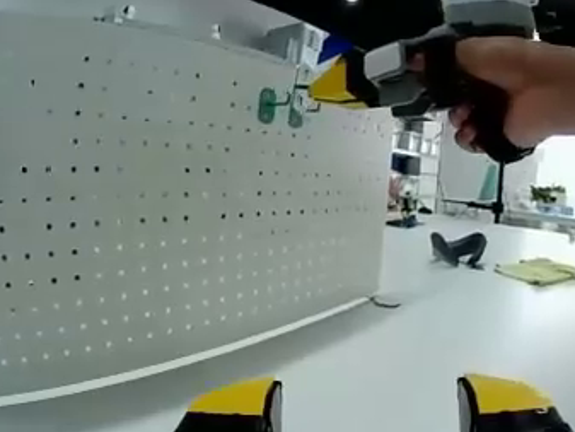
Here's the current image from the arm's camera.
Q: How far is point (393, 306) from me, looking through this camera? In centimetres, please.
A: approx. 62.7 cm
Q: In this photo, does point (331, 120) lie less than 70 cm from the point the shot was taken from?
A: yep
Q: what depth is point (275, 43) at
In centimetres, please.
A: approx. 305.1 cm
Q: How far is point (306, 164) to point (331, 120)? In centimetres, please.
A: approx. 8.3 cm
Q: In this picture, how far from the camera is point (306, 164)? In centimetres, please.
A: approx. 50.4 cm
